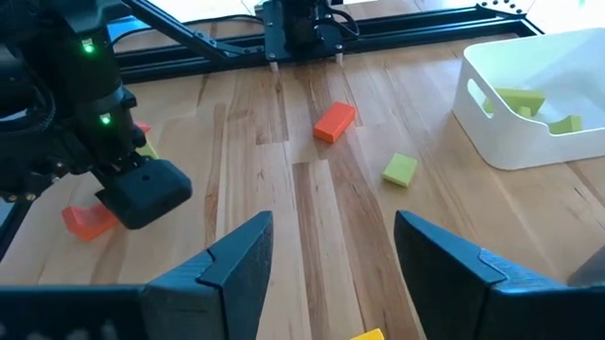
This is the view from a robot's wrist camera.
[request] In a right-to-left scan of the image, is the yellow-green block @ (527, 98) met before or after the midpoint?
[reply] before
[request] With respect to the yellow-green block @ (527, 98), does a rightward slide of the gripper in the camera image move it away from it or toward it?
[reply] toward it
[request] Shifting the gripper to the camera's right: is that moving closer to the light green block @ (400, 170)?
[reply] yes
